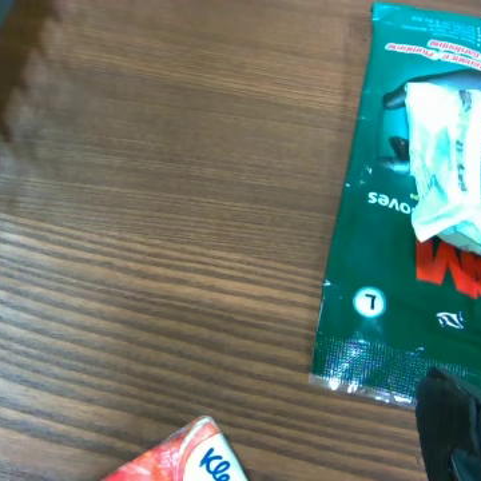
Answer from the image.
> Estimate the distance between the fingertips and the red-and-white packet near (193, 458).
roughly 9.4 cm
